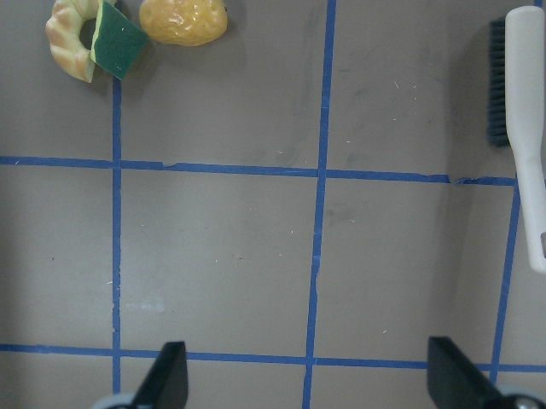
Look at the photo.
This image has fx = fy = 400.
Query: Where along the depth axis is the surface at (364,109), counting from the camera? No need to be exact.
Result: ~0.46 m.
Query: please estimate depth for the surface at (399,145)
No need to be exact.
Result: ~0.47 m.
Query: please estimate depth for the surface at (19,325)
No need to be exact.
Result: ~0.50 m.
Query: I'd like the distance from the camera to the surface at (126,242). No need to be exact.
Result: ~0.48 m.
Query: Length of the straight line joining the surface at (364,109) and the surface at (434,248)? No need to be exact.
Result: ~0.19 m.
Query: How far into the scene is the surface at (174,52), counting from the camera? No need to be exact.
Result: ~0.45 m.
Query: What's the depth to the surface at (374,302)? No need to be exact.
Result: ~0.49 m.
